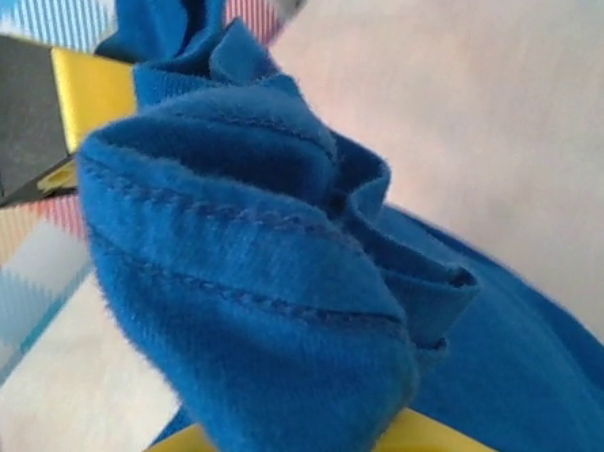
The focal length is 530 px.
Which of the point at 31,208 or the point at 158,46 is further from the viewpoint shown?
the point at 31,208

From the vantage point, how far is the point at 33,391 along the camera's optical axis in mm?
628

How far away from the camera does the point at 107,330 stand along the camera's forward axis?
1.963 ft

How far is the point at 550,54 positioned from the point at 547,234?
16.5 cm

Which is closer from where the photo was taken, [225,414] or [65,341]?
[225,414]

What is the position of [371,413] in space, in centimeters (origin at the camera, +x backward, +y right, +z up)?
(-6.1, 0.8, -2.1)

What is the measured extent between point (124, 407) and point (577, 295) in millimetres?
408

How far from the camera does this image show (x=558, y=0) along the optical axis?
44.2 cm

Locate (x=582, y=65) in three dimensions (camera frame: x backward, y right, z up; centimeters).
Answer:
(-39.1, 21.0, 11.9)

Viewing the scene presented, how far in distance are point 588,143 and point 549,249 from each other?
0.083 m

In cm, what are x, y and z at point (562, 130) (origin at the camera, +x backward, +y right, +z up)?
(-37.3, 18.5, 6.7)

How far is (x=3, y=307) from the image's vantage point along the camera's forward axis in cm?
71.0

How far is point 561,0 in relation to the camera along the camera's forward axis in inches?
17.31

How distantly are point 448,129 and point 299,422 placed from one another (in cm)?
41.5

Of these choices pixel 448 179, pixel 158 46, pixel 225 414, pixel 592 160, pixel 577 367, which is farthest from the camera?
pixel 448 179

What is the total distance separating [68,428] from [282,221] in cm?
58.0

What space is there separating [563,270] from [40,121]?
0.292 metres

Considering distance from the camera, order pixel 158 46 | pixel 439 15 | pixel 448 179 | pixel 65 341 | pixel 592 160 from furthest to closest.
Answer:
pixel 65 341, pixel 439 15, pixel 448 179, pixel 592 160, pixel 158 46

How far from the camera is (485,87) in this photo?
44.2 centimetres

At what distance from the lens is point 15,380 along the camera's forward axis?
26.42 inches

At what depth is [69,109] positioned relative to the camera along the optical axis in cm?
17.6

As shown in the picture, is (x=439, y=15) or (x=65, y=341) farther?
(x=65, y=341)

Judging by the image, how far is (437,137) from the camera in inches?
17.50
